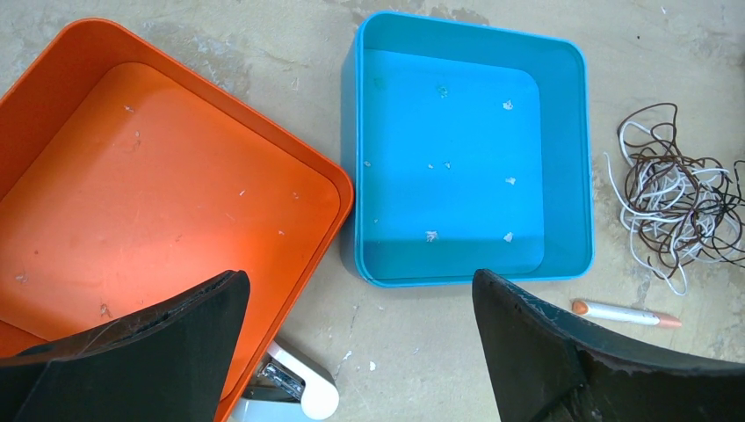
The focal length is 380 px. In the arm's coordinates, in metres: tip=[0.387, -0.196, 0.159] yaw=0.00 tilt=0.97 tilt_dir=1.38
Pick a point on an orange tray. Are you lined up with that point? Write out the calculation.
Orange tray: pixel (163, 191)
Where the gripper would land if it went straight down: (314, 268)
Offset right in the picture ~ -0.105 m
Offset up in the picture ~ 0.052 m
Picture right, in the arm's axes = (cos(yaw), sin(yaw)) = (cos(0.00), sin(0.00)) = (1.000, 0.000)
Picture up, in the arm's axes = (-sin(yaw), cos(yaw)) = (0.000, 1.000)
Move = offset right * picture right + offset up * picture up = -0.105 * (1.000, 0.000) + 0.052 * (0.000, 1.000) = (-0.105, 0.052) m
Goal = tip + move = (0.387, -0.196) + (-0.105, 0.052) = (0.282, -0.144) m
Length of the move = sqrt((-0.105)**2 + 0.052**2) = 0.117 m
Lined up (within 0.02 m)? 0.117 >= 0.02, so no
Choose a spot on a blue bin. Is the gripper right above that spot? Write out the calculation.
Blue bin: pixel (466, 144)
Where the gripper would land if it went straight down: (314, 268)
Offset right in the picture ~ 0.126 m
Offset up in the picture ~ 0.104 m
Picture right, in the arm's axes = (cos(yaw), sin(yaw)) = (cos(0.00), sin(0.00)) = (1.000, 0.000)
Picture up, in the arm's axes = (-sin(yaw), cos(yaw)) = (0.000, 1.000)
Move = offset right * picture right + offset up * picture up = 0.126 * (1.000, 0.000) + 0.104 * (0.000, 1.000) = (0.126, 0.104) m
Goal = tip + move = (0.387, -0.196) + (0.126, 0.104) = (0.513, -0.092) m
Length of the move = sqrt(0.126**2 + 0.104**2) = 0.163 m
Lined up (within 0.02 m)? 0.163 >= 0.02, so no
